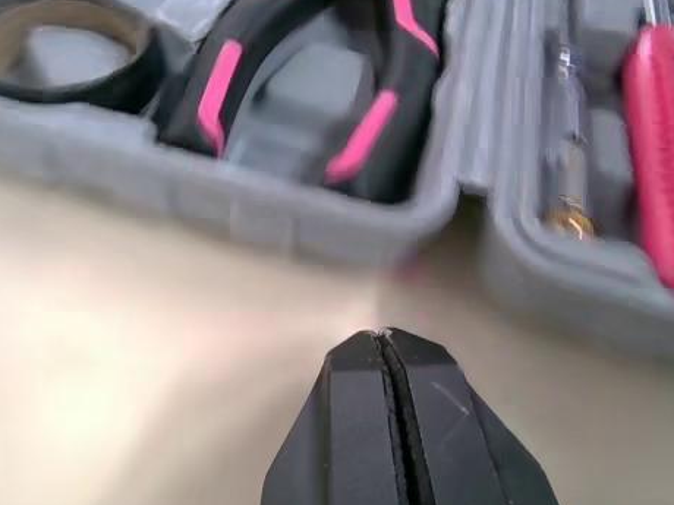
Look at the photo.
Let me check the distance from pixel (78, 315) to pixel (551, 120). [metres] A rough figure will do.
0.10 metres.

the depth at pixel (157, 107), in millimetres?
119 millimetres.

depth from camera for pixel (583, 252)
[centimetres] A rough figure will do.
10 centimetres.

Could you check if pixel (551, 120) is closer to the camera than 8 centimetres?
No.

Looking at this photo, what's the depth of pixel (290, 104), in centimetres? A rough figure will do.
13 centimetres.

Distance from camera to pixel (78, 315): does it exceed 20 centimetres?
No.

